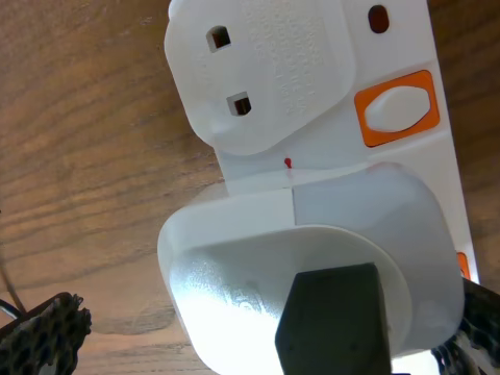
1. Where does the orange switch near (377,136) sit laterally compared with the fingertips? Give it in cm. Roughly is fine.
4 centimetres to the right
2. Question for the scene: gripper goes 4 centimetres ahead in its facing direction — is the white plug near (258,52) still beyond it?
no
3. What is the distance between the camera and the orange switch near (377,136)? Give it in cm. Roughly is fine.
9 centimetres
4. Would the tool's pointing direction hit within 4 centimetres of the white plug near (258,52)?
no
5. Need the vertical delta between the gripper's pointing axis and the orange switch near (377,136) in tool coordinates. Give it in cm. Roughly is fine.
5 centimetres up
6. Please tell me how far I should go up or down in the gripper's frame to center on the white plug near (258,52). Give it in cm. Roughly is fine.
7 centimetres up
